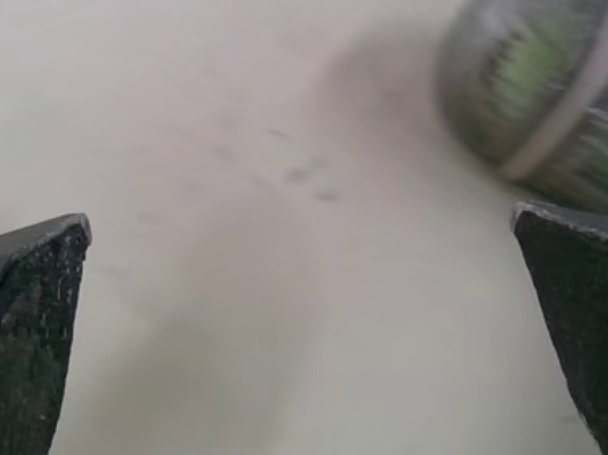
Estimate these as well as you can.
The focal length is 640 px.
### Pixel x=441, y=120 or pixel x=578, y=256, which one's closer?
Pixel x=578, y=256

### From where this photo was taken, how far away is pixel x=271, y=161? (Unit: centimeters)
16.4 centimeters

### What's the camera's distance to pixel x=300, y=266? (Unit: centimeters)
14.9 centimeters

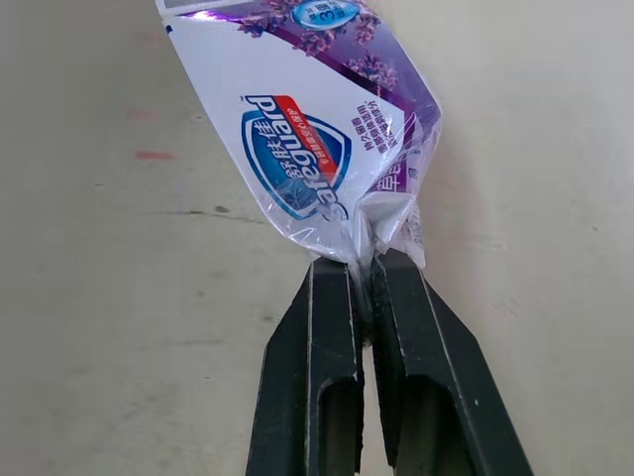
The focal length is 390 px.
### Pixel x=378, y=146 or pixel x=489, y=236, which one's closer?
Pixel x=378, y=146

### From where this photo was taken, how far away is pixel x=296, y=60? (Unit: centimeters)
12.5 centimeters

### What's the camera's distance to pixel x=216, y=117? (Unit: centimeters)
12.1 centimeters

